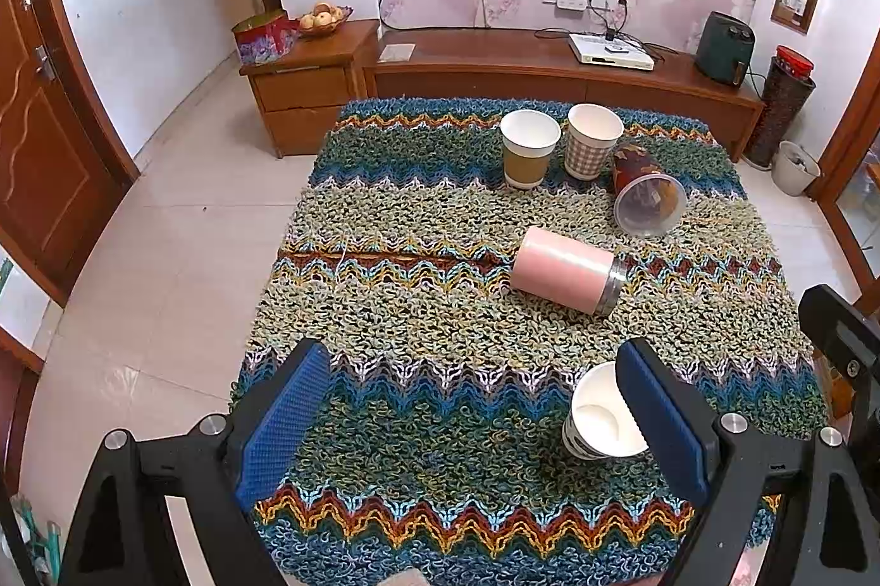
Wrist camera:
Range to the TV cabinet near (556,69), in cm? 134.9 centimeters
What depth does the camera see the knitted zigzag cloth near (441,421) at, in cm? 31.6 centimeters
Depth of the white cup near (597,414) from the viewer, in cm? 25.6 centimeters
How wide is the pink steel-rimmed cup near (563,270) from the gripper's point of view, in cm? 6.2 centimeters
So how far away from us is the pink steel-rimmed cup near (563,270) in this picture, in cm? 35.0 centimeters
